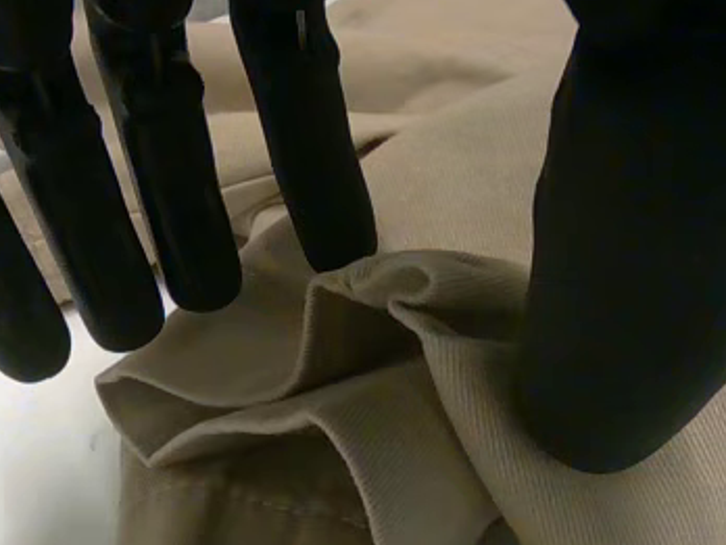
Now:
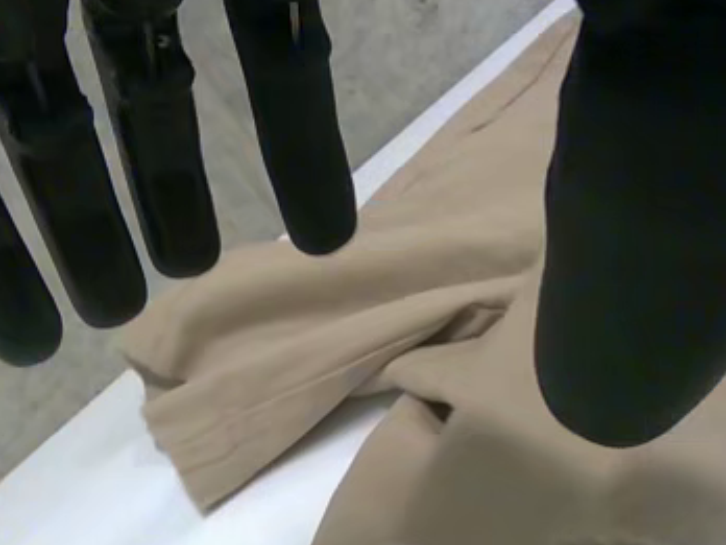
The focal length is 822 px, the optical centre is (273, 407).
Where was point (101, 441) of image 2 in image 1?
out of view
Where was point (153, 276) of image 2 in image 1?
out of view
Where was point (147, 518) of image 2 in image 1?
out of view
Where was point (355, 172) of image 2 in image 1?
hidden
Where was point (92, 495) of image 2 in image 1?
out of view
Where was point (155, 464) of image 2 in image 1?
out of view
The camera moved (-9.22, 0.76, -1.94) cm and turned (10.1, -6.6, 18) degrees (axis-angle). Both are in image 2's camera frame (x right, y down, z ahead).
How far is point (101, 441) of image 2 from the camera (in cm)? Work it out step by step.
Same point in image 1: out of view, so can't triangulate
Estimated depth ≈ 58.3 cm
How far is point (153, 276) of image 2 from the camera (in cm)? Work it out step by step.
Same point in image 1: out of view, so can't triangulate
Estimated depth ≈ 69.6 cm
